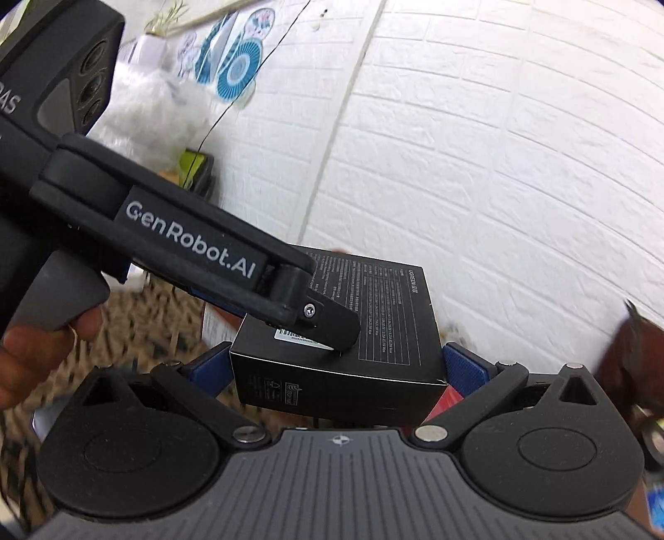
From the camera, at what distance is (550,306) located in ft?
1.371

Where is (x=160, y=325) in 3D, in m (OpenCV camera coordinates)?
(-0.246, 0.077, 0.369)

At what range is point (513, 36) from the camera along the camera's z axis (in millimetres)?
382

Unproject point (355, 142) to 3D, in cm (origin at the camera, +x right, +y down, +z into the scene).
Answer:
(3.0, -25.7, 59.3)

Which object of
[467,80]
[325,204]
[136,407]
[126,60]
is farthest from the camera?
[126,60]

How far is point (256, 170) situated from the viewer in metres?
0.761

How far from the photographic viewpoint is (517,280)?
0.448 meters

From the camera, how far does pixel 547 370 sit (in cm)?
42.2

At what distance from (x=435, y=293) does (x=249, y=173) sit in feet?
1.852

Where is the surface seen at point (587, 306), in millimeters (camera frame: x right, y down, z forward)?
(395, 59, 380)

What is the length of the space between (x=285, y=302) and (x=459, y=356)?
7.4 centimetres

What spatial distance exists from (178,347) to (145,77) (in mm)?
668

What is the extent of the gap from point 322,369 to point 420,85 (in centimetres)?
56.6

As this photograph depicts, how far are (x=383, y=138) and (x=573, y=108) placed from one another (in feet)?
1.198

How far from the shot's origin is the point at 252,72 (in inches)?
29.74

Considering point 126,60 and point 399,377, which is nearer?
point 399,377

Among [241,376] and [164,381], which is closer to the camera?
[164,381]

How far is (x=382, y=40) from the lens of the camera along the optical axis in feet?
1.737

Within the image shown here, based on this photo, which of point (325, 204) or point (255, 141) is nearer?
point (325, 204)

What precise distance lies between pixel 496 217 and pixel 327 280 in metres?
0.406

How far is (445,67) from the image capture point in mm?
468

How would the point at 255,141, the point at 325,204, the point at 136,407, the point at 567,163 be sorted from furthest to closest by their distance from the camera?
the point at 255,141
the point at 325,204
the point at 567,163
the point at 136,407

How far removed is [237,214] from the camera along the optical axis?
819 mm
